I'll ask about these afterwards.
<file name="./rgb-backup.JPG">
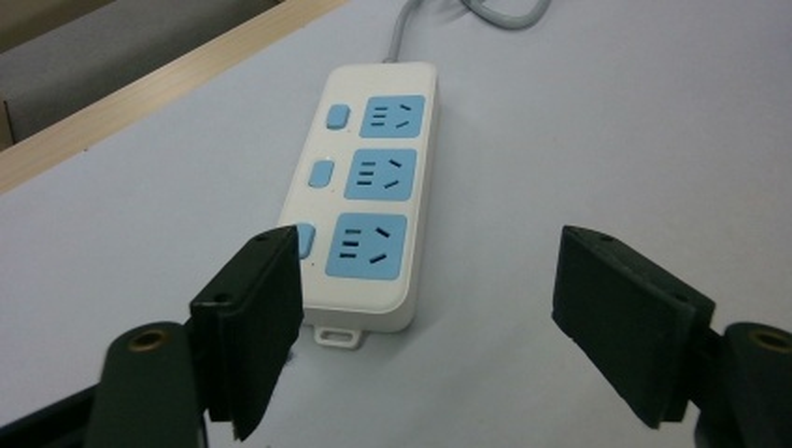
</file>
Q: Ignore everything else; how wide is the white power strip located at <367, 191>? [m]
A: 0.071 m
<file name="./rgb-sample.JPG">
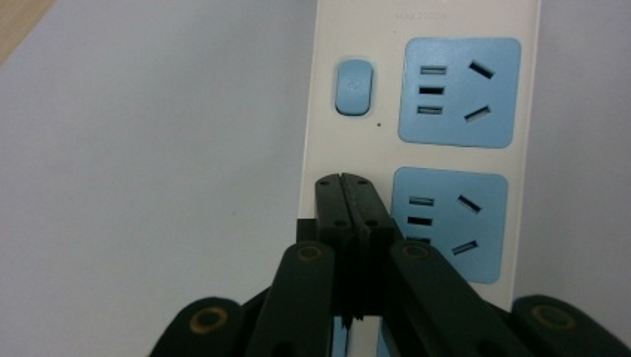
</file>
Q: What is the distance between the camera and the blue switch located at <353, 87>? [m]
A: 0.108 m
